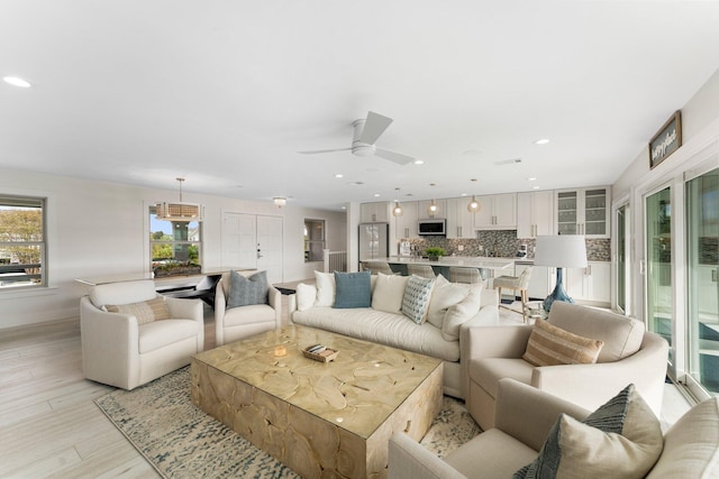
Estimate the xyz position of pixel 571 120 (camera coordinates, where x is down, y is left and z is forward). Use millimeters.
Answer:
(-1013, -1802, 2514)

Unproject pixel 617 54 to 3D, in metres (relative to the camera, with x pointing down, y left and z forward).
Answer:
(-1.02, -1.42, 1.63)

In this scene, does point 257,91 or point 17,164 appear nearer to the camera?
point 257,91

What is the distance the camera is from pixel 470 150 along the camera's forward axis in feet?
11.1

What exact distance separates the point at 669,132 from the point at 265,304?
4385 millimetres

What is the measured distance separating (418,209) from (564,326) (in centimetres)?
586

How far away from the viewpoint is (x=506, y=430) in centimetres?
134

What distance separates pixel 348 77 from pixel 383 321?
2.19 meters

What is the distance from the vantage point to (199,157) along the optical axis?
12.0 ft

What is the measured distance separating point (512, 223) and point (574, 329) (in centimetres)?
506

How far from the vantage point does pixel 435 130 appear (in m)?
2.76

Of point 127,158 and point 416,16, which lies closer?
point 416,16

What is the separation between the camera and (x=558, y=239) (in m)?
2.73

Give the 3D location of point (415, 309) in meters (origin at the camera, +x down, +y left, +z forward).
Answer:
(0.70, -0.56, 2.96)

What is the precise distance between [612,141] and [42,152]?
20.8 feet

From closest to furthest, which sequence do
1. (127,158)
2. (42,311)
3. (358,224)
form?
(127,158)
(42,311)
(358,224)

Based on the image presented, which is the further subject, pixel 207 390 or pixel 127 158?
pixel 127 158

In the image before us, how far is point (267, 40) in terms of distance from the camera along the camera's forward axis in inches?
60.3

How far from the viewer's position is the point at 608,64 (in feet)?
5.65

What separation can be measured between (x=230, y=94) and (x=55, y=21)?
2.87 feet

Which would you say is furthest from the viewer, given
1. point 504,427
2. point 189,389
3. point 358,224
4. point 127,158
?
point 358,224

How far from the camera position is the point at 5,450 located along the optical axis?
1854mm

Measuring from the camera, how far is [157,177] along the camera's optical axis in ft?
15.7
